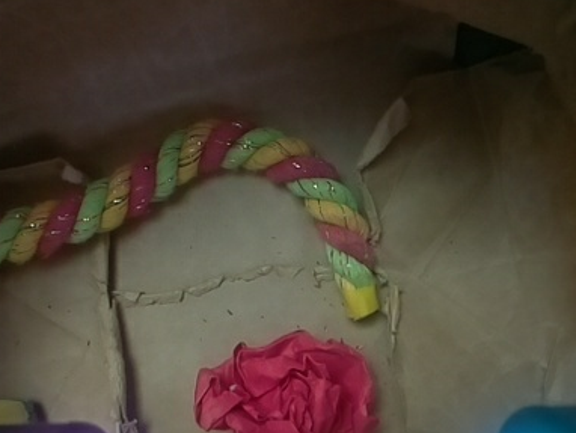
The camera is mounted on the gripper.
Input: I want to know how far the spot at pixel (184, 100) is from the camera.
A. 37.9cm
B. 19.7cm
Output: B
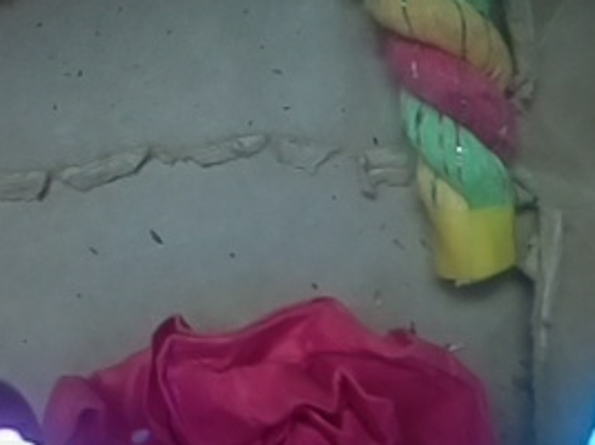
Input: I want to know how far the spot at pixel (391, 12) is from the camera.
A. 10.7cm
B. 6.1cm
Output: A
